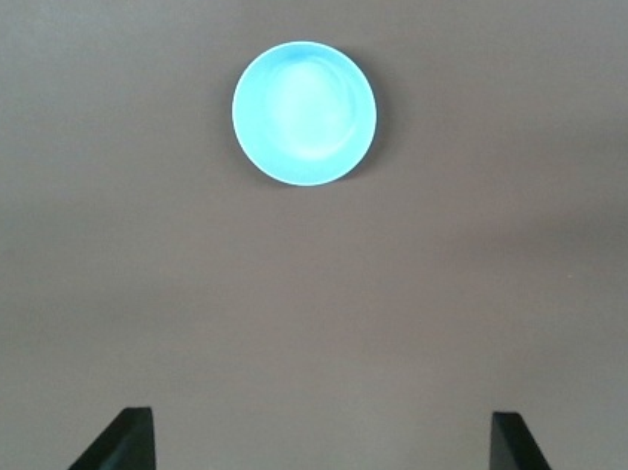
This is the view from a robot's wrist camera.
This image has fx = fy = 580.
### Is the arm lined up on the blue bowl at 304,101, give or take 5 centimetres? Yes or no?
no

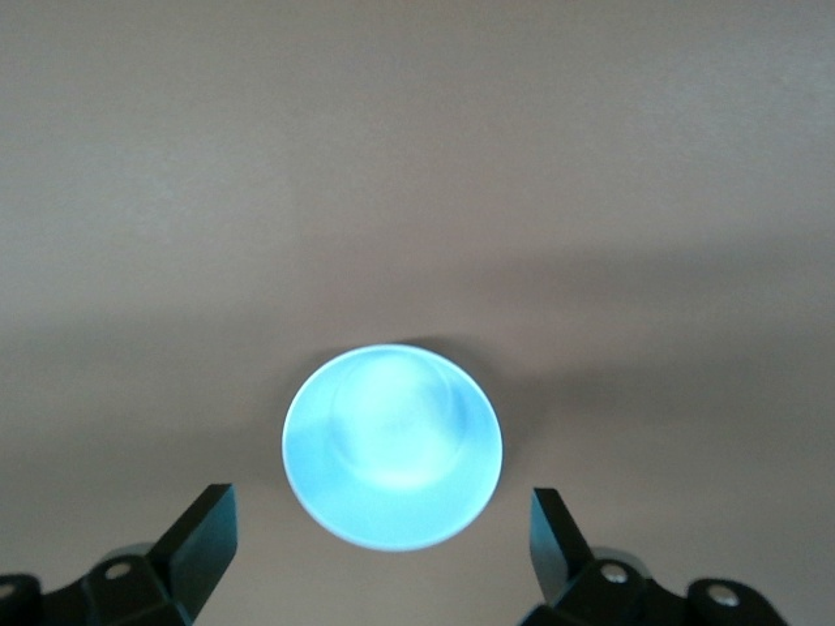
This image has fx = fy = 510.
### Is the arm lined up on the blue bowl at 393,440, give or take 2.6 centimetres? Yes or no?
no

